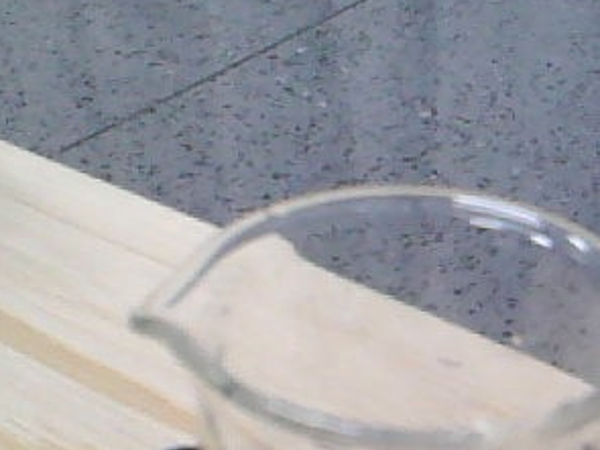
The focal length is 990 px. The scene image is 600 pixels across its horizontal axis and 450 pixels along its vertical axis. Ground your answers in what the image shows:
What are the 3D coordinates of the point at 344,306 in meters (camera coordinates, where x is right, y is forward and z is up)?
(0.006, 0.136, -0.011)

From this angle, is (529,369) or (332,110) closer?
(529,369)

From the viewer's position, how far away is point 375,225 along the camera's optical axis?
0.436 ft

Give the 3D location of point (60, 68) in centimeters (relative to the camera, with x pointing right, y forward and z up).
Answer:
(-7.5, 32.9, 4.9)

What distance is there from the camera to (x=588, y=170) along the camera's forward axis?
0.883ft

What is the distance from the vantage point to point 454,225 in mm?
136

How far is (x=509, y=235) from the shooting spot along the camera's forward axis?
13.7 cm

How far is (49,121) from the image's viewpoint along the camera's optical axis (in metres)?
0.30

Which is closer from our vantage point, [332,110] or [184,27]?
[332,110]

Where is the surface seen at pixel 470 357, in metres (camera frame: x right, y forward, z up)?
(0.024, 0.141, -0.019)

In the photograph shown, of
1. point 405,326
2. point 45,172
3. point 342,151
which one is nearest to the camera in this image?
point 405,326

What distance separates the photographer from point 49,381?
0.18 metres

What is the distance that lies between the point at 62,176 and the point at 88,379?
71 mm

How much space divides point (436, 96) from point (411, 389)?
0.603 ft

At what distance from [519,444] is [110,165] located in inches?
7.83

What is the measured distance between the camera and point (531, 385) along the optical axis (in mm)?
141

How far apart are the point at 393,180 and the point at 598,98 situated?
0.270 ft

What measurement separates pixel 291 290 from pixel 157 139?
0.550ft

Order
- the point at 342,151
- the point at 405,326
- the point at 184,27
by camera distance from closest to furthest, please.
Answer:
the point at 405,326, the point at 342,151, the point at 184,27

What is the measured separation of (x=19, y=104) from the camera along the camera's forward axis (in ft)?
1.01

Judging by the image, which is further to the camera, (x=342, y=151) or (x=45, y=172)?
(x=342, y=151)

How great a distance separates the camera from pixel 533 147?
28.0cm

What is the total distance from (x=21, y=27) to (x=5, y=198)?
143mm
